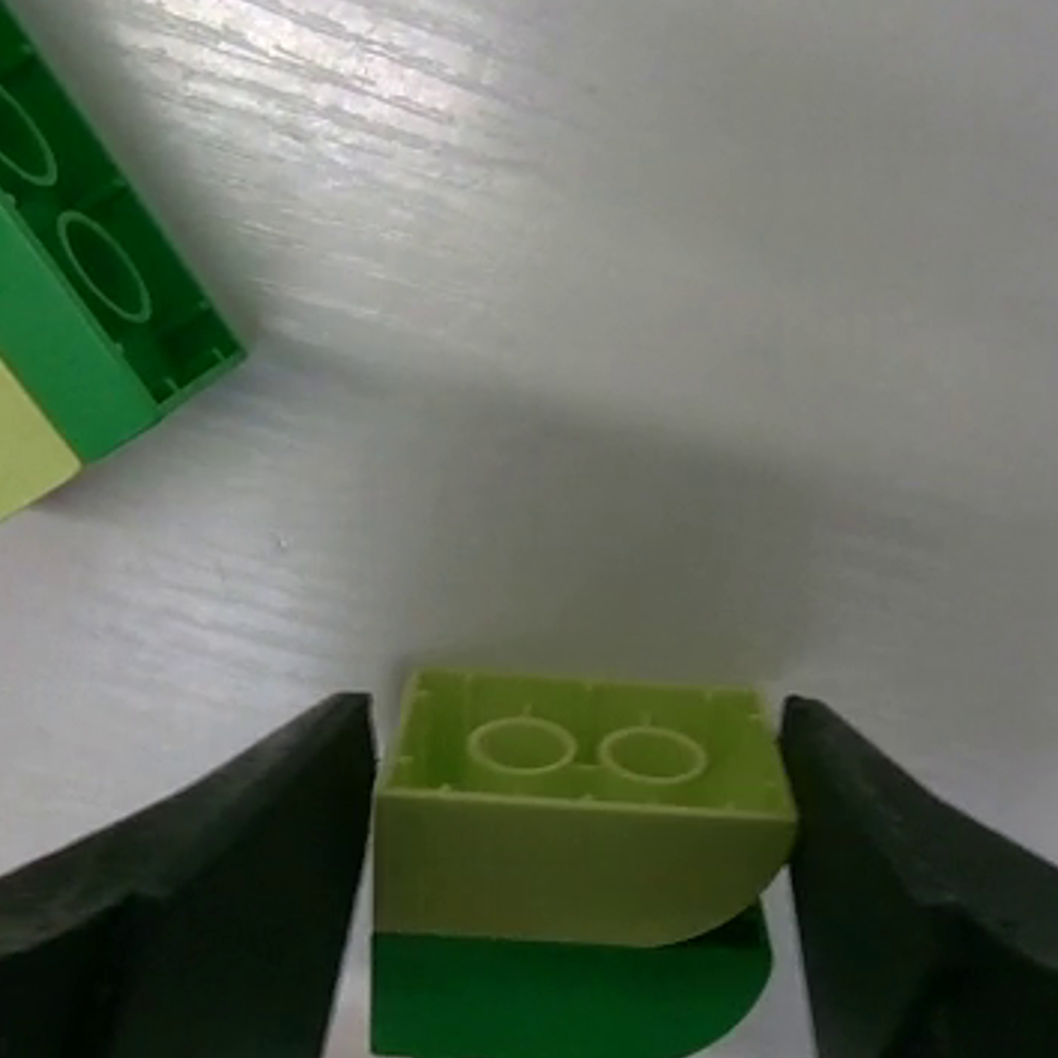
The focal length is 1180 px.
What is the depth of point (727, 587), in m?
0.153
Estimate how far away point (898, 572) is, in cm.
15.3
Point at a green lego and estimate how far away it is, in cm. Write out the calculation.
Location: (554, 1008)
Edges: (372, 1011), (766, 983)
Span in the image = √((766 − 372)² + (1011 − 983)²) = 395 px
Physical span ≈ 4.5 cm
Depth = focal length × physical span ÷ span in the image = 1180 × 4.5 ÷ 395 = 13.4 cm
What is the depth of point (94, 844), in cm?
9.6
